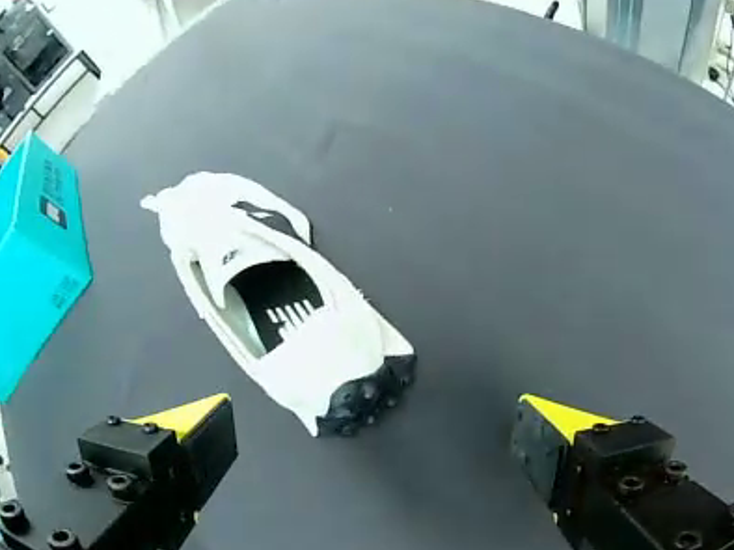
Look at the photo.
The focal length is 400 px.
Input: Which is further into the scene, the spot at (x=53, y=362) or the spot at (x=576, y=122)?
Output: I'd go with the spot at (x=53, y=362).
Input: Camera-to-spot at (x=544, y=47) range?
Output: Estimated at 37.1 centimeters.
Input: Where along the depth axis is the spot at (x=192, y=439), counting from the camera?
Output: Roughly 8.0 centimeters from the viewpoint.
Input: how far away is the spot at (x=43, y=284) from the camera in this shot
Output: Roughly 37.7 centimeters from the viewpoint.
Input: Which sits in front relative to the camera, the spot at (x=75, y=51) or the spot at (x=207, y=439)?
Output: I'd say the spot at (x=207, y=439).
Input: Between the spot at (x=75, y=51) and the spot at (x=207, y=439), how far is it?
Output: It's about 282.0 centimeters.
